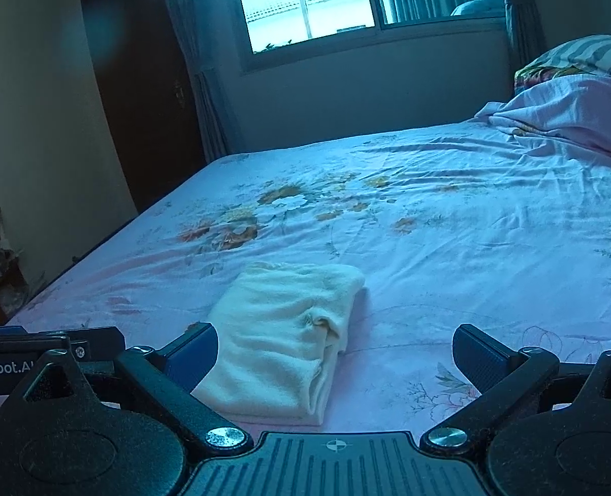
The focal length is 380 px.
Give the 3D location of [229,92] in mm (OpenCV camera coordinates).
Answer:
(-500, -990, 2260)

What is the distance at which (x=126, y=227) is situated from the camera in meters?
1.117

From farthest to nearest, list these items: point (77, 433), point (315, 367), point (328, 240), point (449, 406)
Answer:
point (328, 240) > point (315, 367) > point (449, 406) > point (77, 433)

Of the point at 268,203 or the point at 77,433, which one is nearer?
the point at 77,433

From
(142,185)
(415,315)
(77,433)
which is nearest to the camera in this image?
(77,433)

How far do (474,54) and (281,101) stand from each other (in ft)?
3.893

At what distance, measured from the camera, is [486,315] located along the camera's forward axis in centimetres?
41.8

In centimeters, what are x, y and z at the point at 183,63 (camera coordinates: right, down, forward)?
(-83.3, -121.1, 221.9)

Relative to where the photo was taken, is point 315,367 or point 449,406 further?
point 315,367

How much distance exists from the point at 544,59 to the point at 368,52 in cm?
112.4

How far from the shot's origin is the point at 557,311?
0.378m

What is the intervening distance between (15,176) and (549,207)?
2719 millimetres

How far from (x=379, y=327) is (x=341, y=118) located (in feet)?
6.193

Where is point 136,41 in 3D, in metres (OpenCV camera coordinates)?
(-1.235, -1.448, 2.220)

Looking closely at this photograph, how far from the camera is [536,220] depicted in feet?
1.864

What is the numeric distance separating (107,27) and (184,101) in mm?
969

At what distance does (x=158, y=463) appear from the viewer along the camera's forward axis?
0.049 metres

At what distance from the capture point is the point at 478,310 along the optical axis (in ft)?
1.405

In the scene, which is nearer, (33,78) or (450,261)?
(450,261)

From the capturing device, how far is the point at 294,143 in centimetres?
227.5

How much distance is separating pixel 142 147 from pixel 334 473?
2967 millimetres

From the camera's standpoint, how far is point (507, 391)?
68mm

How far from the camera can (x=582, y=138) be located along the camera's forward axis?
0.745 metres
